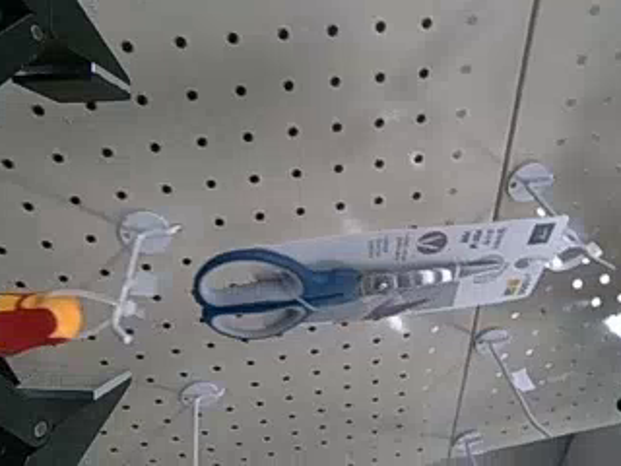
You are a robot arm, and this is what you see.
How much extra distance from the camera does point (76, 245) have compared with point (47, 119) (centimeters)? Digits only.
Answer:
4.3
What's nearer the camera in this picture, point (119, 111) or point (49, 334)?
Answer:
point (49, 334)
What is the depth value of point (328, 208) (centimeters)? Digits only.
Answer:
30.6
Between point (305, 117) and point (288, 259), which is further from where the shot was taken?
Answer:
point (305, 117)
